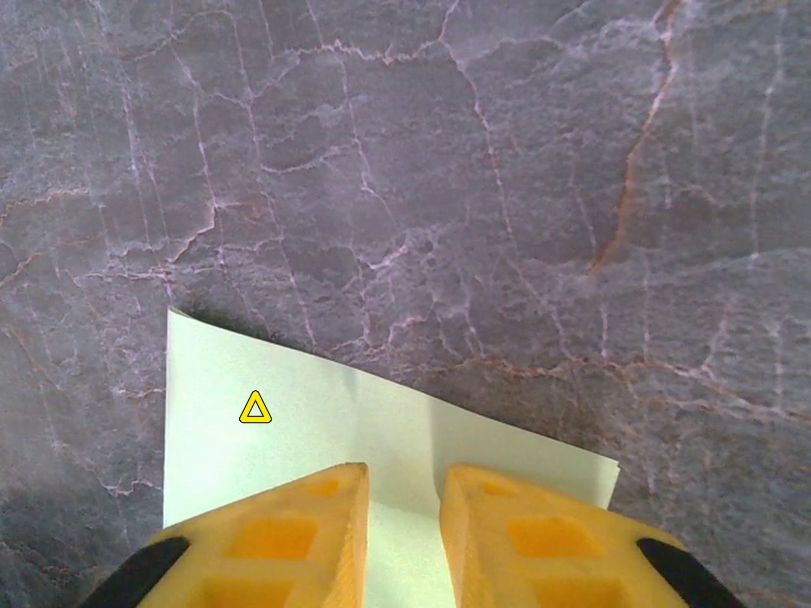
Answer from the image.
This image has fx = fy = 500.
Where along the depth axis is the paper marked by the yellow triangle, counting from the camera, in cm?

10.7

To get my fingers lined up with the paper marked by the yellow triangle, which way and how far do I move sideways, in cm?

left by 3.4

